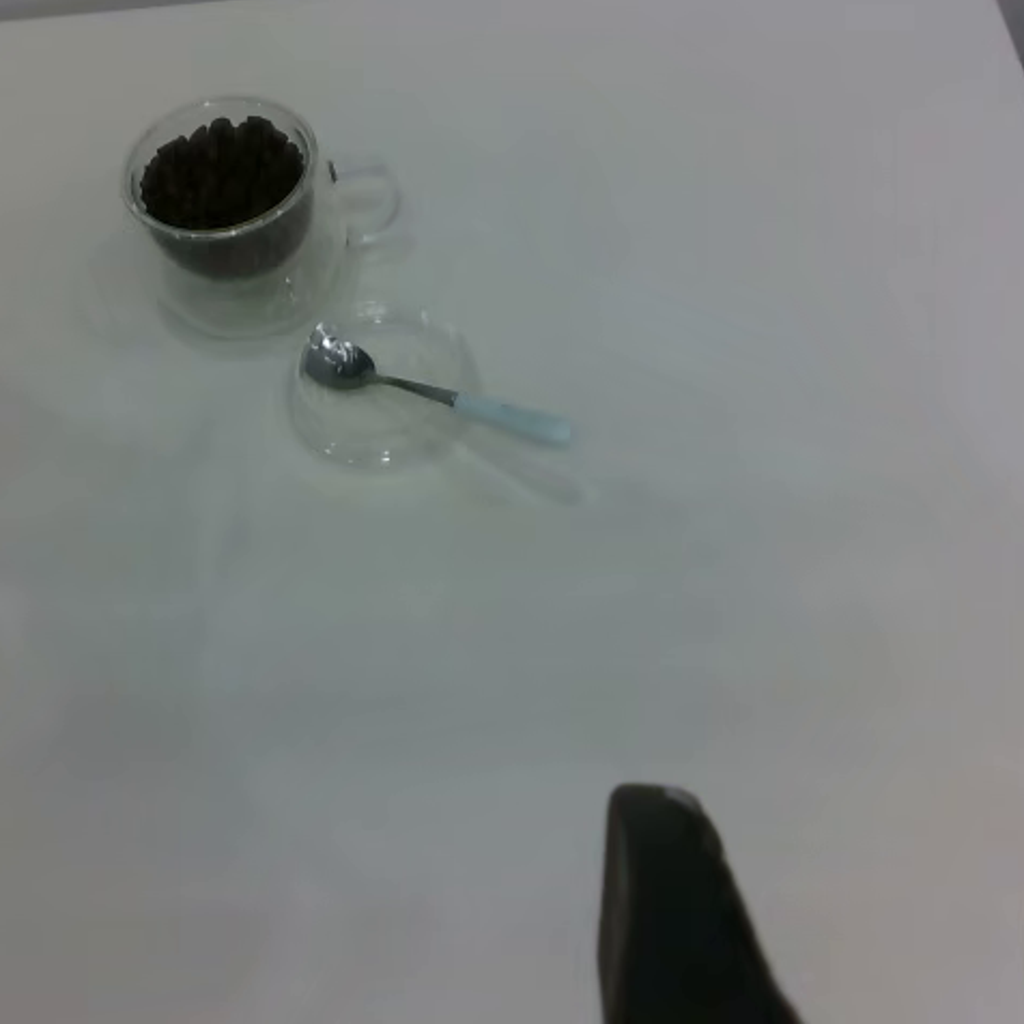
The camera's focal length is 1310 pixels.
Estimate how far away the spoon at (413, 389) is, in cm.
60.3
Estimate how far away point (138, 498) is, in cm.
56.9
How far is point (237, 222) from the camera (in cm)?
59.1
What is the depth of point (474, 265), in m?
0.62
